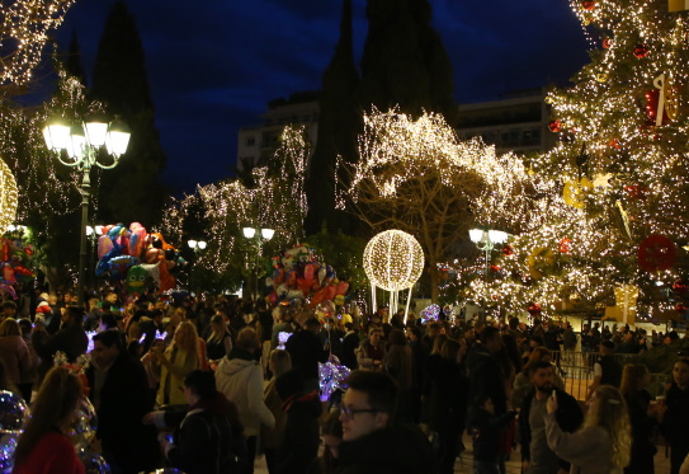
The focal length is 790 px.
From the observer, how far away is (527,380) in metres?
7.85

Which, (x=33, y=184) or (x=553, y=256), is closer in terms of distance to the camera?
(x=553, y=256)

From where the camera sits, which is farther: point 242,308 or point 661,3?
point 242,308

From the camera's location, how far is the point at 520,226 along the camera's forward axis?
99.5 ft

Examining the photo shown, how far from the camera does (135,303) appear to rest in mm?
15741

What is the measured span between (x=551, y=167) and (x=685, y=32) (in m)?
3.50

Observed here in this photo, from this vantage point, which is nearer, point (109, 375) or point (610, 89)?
point (109, 375)

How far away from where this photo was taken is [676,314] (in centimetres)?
1490

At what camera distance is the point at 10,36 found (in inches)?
419

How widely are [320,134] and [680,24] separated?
28.2m

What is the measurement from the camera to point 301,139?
4323cm

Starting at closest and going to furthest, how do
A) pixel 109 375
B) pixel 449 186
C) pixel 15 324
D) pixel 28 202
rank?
pixel 109 375, pixel 15 324, pixel 449 186, pixel 28 202

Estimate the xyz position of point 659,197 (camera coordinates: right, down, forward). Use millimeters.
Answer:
(5757, -713, 14585)

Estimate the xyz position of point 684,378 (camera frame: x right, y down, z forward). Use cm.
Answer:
(306, 127, 709)

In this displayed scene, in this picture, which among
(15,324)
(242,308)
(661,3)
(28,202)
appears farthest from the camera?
(28,202)

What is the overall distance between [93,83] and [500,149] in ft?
127

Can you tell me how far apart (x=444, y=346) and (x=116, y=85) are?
41.3 m

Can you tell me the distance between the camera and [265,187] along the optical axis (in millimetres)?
38995

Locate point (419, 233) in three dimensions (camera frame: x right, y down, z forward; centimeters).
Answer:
(293, -14, 3112)

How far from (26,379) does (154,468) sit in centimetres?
194

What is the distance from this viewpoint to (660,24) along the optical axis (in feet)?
49.0

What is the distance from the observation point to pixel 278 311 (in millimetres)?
15299

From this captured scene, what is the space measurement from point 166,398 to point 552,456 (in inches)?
130
